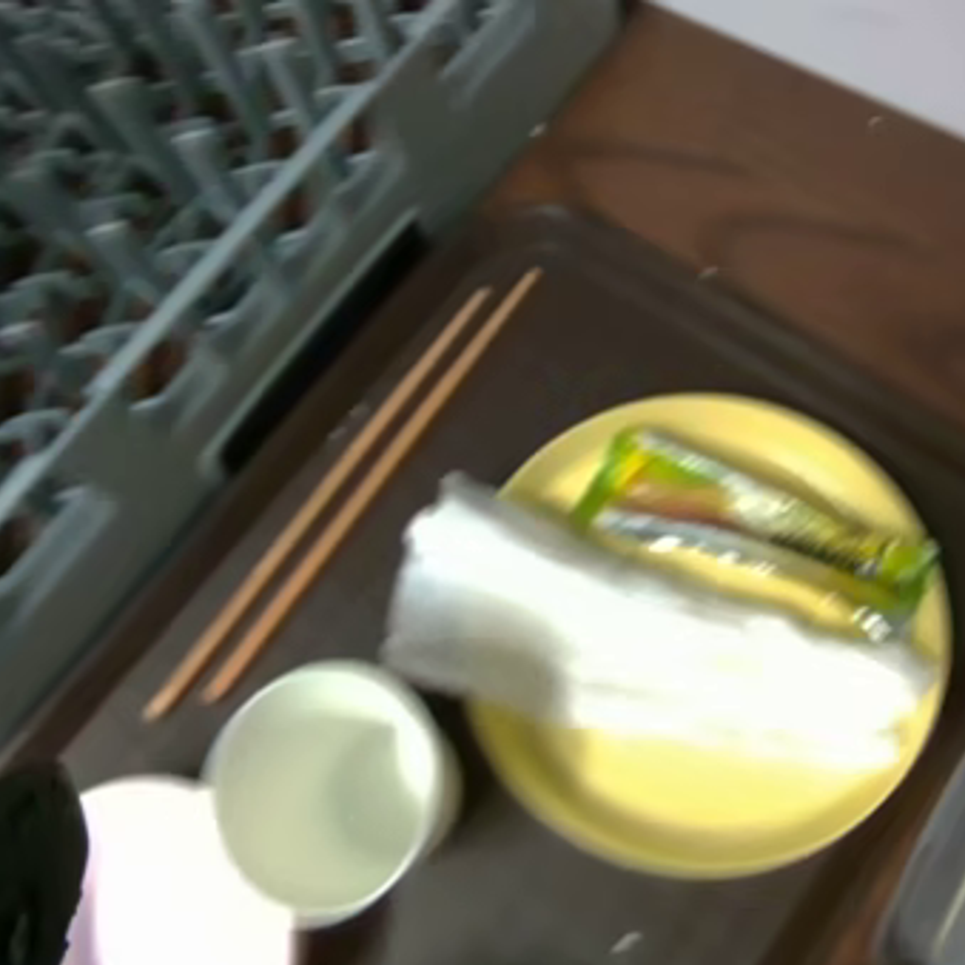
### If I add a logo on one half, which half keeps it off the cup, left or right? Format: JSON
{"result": "right"}

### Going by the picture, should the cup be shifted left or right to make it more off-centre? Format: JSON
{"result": "left"}

